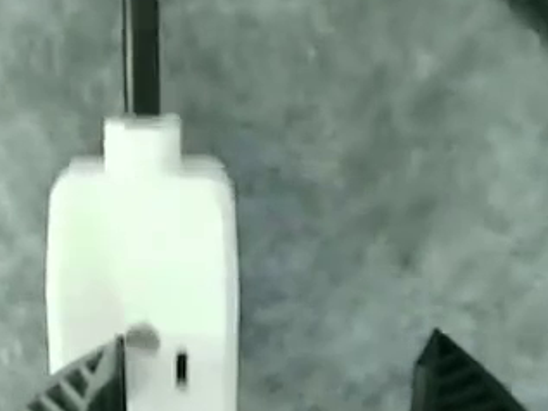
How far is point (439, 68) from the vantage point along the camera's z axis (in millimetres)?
109

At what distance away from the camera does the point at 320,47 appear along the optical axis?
10.6 centimetres

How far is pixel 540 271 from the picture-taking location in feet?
0.408

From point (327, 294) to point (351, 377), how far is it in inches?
0.65

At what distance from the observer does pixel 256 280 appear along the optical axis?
12.0 cm

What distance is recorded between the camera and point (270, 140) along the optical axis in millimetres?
111

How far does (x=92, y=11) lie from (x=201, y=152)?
24mm

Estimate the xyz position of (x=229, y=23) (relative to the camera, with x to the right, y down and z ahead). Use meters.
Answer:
(-0.006, -0.024, 0.103)

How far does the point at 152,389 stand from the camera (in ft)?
0.376

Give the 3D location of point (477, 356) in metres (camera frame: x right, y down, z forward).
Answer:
(0.032, 0.024, 0.130)

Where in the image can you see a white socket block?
[144,277]

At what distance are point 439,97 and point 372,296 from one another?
3.2 centimetres

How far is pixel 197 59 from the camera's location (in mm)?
105

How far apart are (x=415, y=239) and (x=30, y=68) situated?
0.061 metres

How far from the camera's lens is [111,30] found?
0.335ft
